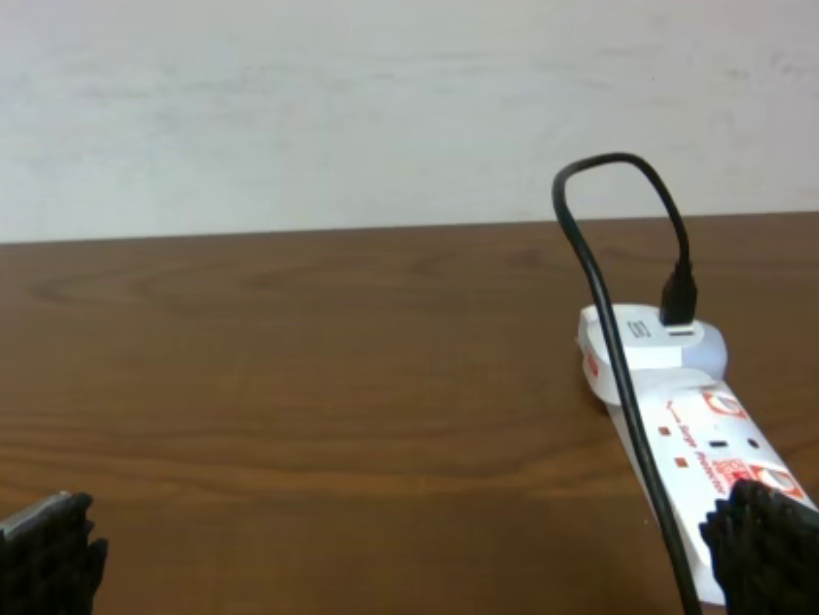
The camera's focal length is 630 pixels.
The separation between the fingertips and the black plug at column 680, row 286 measures 11 inches.
